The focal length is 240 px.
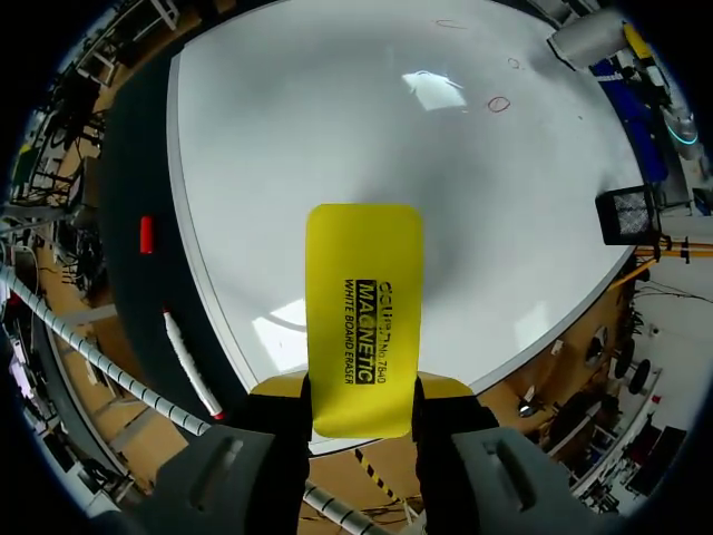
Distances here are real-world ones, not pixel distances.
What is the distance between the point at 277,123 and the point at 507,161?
22.2 cm

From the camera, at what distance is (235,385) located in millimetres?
185

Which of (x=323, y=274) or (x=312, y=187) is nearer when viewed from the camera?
(x=323, y=274)

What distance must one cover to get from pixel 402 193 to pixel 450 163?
0.055 meters

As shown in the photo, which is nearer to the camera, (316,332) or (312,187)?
(316,332)

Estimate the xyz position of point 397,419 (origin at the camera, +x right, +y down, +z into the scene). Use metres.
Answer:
(0.015, 0.063, 0.086)

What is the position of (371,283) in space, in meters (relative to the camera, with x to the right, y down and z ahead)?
(0.004, 0.004, 0.094)

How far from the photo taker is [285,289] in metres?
0.179

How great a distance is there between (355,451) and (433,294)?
130.7 cm

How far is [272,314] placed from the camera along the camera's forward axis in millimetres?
179

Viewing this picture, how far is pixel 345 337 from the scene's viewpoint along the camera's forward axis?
9.1 cm

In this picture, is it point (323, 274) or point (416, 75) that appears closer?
point (323, 274)

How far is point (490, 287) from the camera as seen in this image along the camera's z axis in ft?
0.622

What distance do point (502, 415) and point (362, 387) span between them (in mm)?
1583

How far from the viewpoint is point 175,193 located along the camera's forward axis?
166 millimetres

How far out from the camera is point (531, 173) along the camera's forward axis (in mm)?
186

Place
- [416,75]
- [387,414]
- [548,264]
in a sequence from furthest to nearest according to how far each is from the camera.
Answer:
[548,264]
[416,75]
[387,414]

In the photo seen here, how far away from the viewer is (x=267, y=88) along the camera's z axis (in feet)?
0.542

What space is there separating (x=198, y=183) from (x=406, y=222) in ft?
0.641

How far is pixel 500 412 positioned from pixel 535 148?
150.3cm

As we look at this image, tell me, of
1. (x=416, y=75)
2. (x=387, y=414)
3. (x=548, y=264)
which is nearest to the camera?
(x=387, y=414)

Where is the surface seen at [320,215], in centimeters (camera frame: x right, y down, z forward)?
(-1.6, -2.2, 8.7)

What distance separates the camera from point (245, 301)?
177 millimetres
